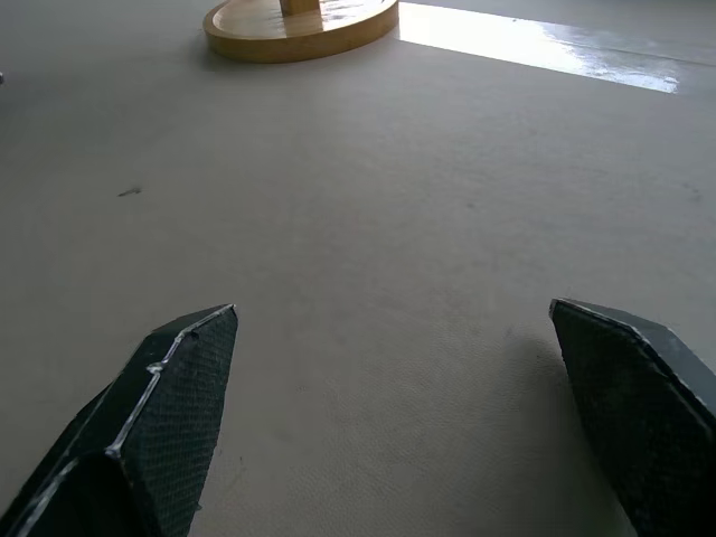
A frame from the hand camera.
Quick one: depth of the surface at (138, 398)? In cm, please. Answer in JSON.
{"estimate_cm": 6.2}
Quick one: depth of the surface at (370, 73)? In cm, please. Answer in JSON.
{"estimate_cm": 22.4}
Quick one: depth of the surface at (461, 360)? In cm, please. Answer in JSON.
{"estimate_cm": 10.5}
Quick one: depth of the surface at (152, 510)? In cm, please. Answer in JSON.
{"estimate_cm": 6.1}
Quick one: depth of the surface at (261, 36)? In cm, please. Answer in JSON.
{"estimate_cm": 24.0}
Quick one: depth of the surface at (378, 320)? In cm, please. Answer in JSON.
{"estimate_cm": 11.6}
